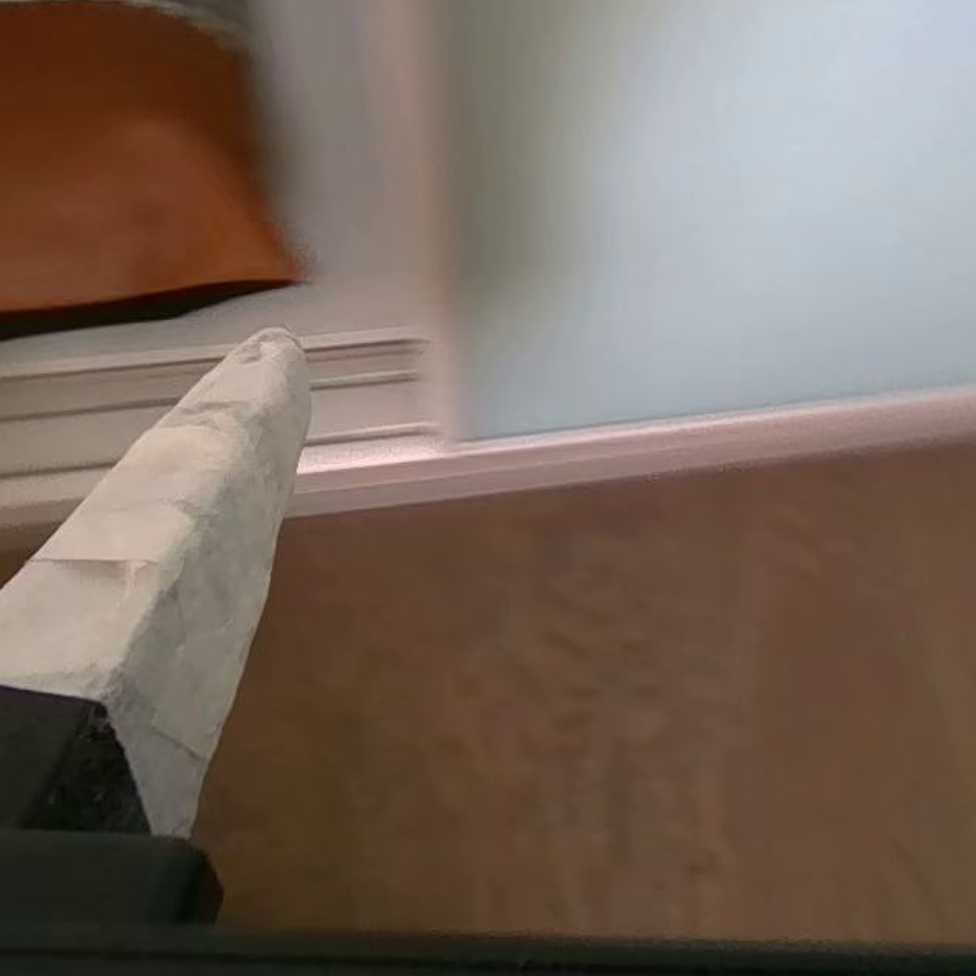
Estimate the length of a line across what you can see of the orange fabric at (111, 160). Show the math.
Real size ~ 18.3 cm
Edges: (94, 4), (126, 297)
Size in the image = sqrt((126 - 94)**2 + (297 - 4)**2) = 295 px
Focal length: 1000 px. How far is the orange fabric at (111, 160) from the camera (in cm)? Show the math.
Depth = focal length * real size / size in the image = 1000 * 18.3 / 295 = 62.0 cm
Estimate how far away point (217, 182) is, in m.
0.603
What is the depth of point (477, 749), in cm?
68.1
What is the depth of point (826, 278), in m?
0.500
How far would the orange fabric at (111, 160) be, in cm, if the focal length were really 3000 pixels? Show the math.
Depth = focal length * real size / size in the image = 3000 * 18.3 / 295 = 186.1 cm
